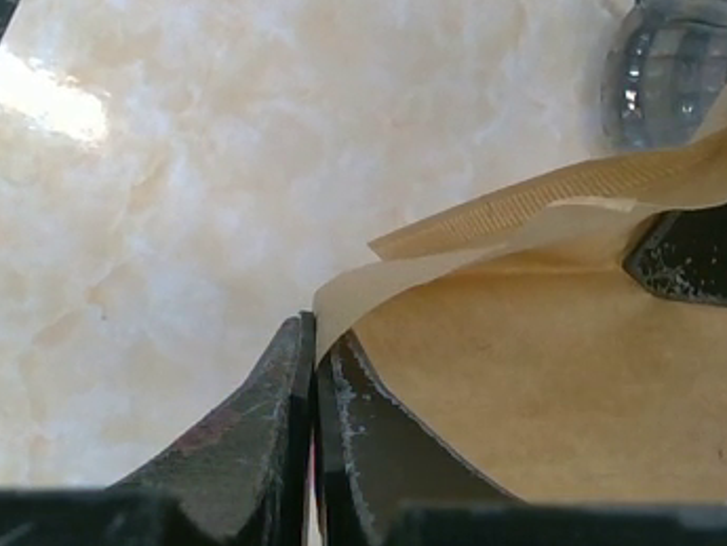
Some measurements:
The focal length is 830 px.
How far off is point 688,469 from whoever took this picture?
Close to 17.5cm.

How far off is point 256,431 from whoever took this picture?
Close to 9.4cm.

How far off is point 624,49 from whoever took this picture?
Close to 34.3cm.

